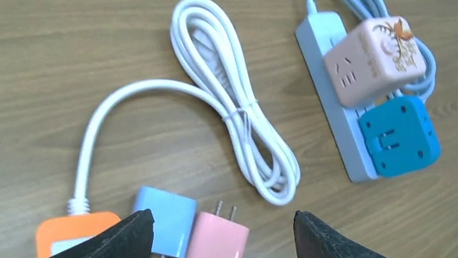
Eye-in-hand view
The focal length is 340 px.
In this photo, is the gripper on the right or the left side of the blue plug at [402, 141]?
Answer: Left.
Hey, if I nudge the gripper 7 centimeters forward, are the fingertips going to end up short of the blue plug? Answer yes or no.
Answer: Yes.
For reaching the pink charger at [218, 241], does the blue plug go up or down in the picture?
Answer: Down.
